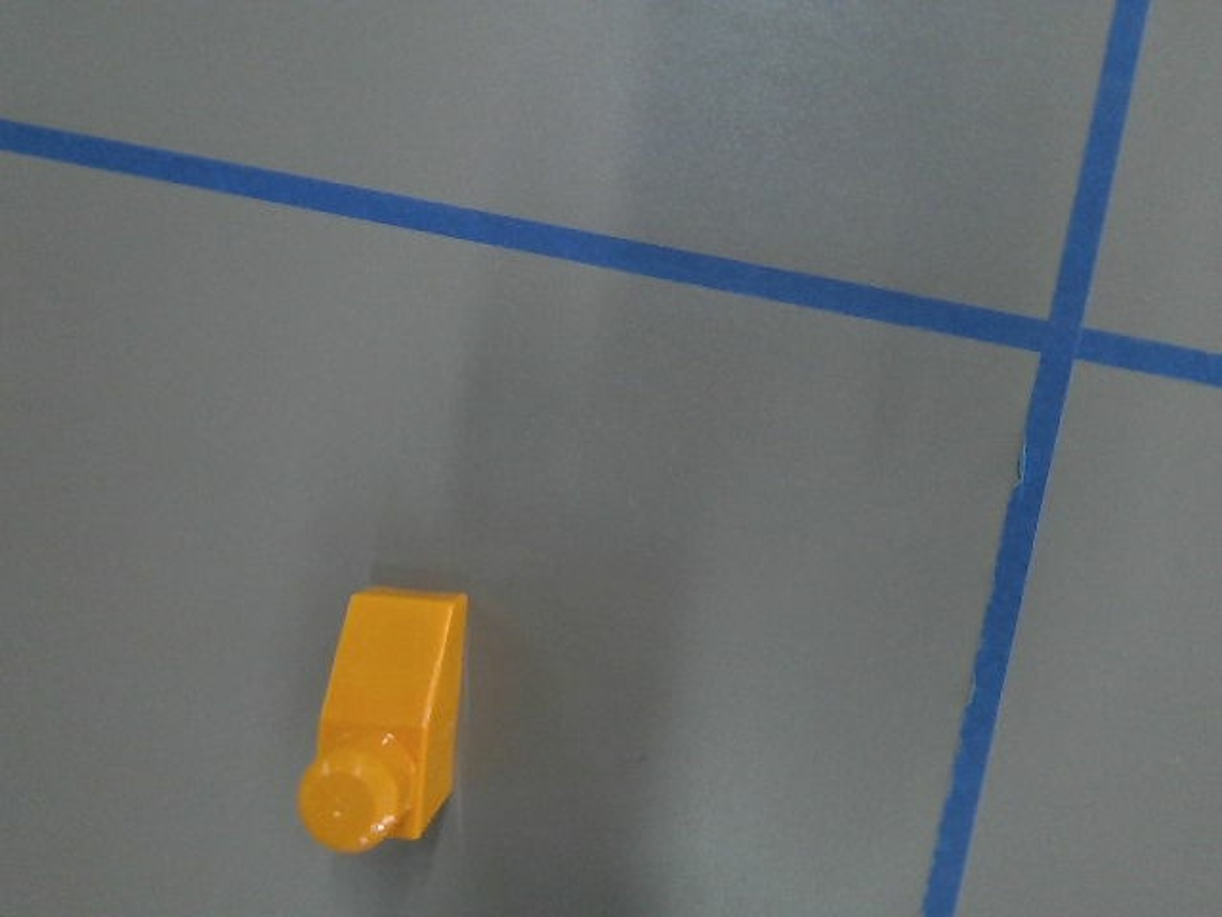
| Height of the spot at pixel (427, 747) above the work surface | 3 centimeters |
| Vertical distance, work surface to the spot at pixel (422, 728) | 4 centimeters |
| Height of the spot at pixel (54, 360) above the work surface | 0 centimeters |
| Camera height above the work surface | 28 centimeters |
